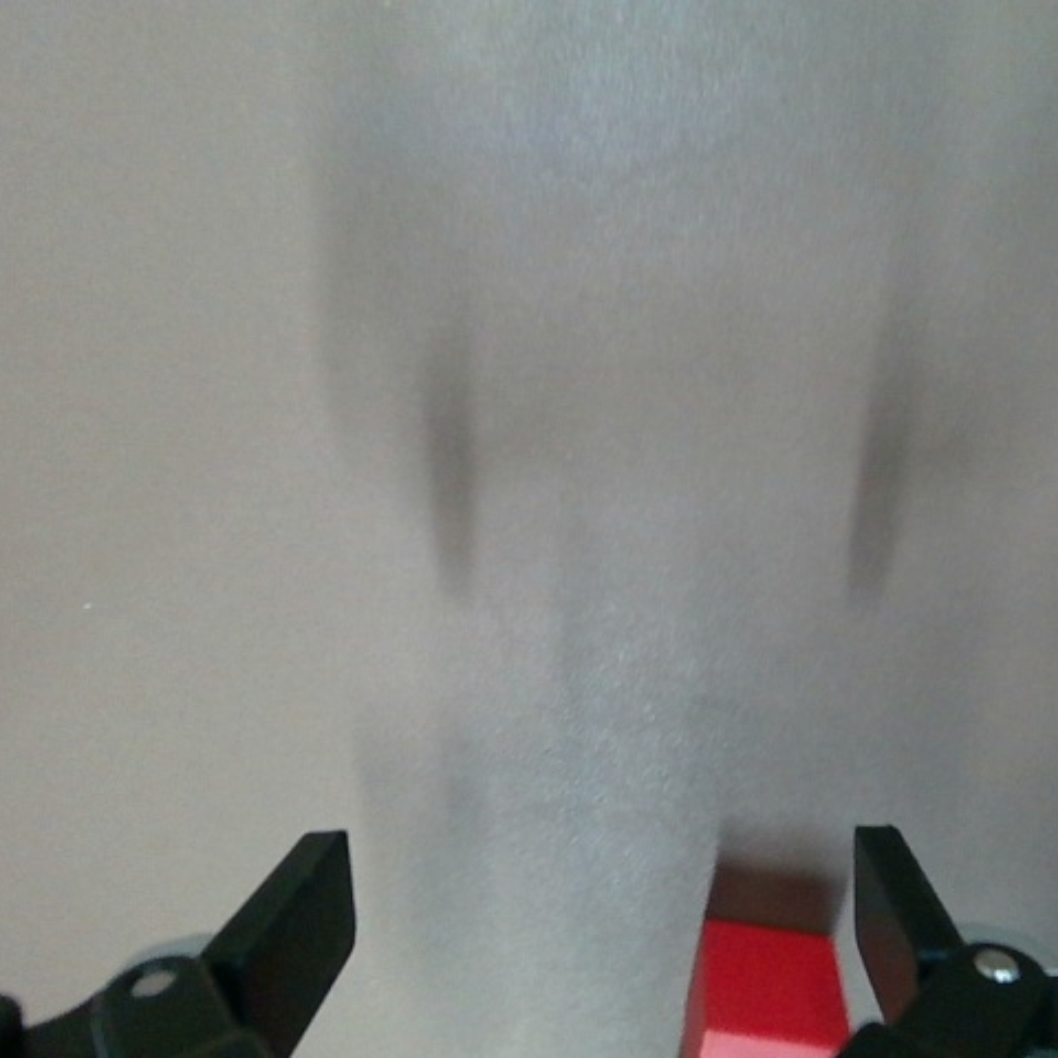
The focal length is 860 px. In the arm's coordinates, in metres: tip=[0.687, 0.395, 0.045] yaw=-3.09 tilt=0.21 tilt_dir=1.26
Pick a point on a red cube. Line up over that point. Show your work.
Red cube: at (770, 992)
Going straight down, the gripper lands at: (627, 717)
Gap right in the picture ≈ 0.036 m
Gap up in the picture ≈ -0.062 m
Picture right, in the arm's axes = (cos(yaw), sin(yaw)) = (cos(-3.09), sin(-3.09)) = (-0.999, -0.052)
Picture up, in the arm's axes = (-sin(yaw), cos(yaw)) = (0.052, -0.999)
Move = gap right × picture right + gap up × picture up = 0.036 × (-0.999, -0.052) + (-0.062) × (0.052, -0.999) = (-0.039, 0.060) m
Goal = tip + move = (0.687, 0.395) + (-0.039, 0.060) = (0.648, 0.455) m
Length of the move = √((-0.039)² + 0.060²) = 0.072 m
Lined up before moving (within 0.02 m)? 0.072 ≥ 0.02, so no
